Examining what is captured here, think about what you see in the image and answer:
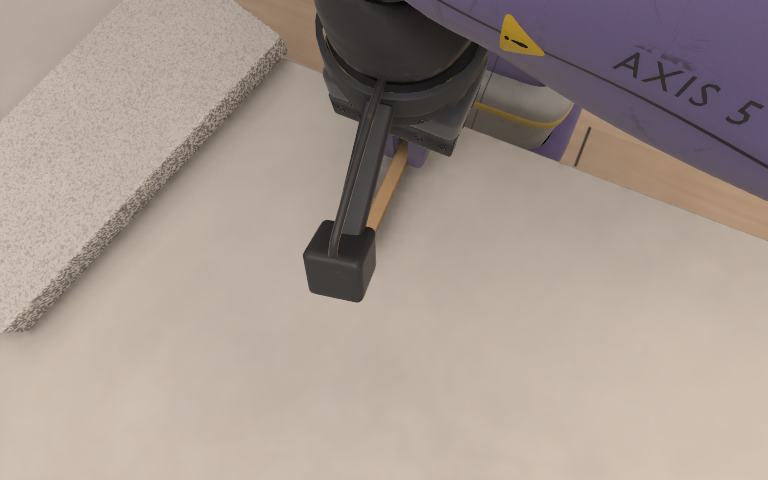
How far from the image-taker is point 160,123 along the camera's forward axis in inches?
11.37

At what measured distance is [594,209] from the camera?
11.01 inches

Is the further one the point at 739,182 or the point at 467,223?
the point at 467,223

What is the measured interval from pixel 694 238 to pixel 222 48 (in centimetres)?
35.7

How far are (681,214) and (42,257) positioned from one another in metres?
0.44

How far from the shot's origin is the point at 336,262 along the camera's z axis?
15.1 cm

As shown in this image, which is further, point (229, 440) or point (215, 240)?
point (215, 240)

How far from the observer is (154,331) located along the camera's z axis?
28.3 cm

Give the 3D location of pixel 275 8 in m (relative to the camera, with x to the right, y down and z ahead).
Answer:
(-0.322, -0.688, 1.201)

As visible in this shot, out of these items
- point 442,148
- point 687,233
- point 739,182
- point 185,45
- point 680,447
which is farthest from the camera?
point 185,45

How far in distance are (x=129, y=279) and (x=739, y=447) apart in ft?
1.36

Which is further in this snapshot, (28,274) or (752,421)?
(28,274)

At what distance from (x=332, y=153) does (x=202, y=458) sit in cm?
22.5

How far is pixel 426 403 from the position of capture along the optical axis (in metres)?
0.26

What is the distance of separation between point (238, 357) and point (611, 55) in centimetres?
27.1

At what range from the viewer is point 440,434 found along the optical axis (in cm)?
26.0

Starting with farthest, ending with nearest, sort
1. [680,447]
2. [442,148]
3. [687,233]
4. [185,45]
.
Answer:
[185,45] > [687,233] > [680,447] > [442,148]

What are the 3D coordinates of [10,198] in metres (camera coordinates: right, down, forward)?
(-0.263, -0.029, 0.285)

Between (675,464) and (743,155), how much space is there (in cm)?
25.8

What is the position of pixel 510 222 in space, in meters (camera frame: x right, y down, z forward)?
(0.088, -0.012, 0.282)

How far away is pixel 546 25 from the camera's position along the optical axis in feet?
0.26

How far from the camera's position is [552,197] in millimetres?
283

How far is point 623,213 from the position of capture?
0.28m
